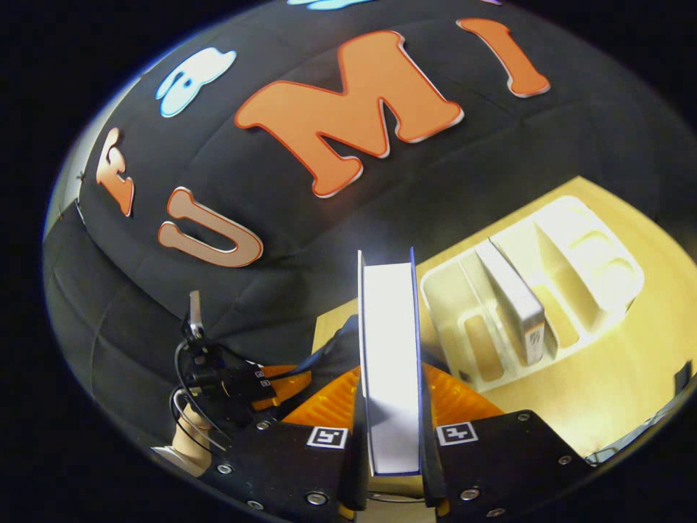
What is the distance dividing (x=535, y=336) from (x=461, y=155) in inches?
16.68

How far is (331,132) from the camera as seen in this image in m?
0.369

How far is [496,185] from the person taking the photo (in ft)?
1.525

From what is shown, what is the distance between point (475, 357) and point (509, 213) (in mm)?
464

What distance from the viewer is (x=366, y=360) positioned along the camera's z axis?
0.122 metres

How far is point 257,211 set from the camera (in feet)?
1.579

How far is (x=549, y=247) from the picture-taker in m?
0.301

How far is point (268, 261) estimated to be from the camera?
60.1cm

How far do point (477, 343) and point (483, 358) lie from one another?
0.128 feet

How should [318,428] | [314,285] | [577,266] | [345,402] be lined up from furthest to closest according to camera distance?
[314,285] → [577,266] → [345,402] → [318,428]

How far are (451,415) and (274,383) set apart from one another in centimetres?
26.9

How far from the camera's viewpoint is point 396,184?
18.19 inches

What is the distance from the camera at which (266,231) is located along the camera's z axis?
52.5cm

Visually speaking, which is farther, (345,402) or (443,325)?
(443,325)

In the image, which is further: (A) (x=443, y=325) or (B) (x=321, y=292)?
(B) (x=321, y=292)

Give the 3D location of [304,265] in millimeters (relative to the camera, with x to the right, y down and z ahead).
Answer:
(-120, 12, 623)

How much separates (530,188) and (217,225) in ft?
2.646

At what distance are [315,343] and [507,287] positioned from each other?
67.8 centimetres

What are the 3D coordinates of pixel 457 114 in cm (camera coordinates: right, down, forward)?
(19.9, -33.6, 33.5)

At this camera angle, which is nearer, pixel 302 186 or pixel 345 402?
pixel 345 402

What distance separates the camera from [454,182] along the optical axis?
0.463 metres

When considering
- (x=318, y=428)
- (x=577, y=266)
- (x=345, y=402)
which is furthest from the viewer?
(x=577, y=266)

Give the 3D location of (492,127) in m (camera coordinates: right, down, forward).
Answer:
(0.293, -0.336, 0.348)
